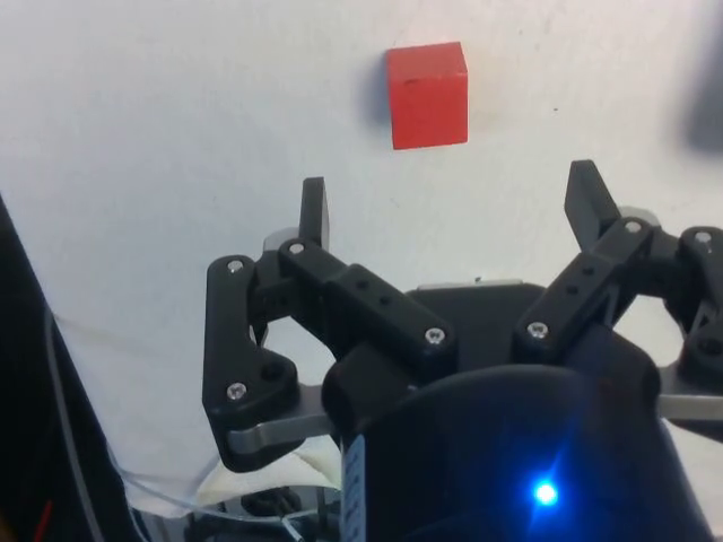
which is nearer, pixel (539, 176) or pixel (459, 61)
Pixel (459, 61).
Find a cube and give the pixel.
(426, 95)
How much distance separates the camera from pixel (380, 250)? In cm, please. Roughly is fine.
It's roughly 58 cm from the lens.
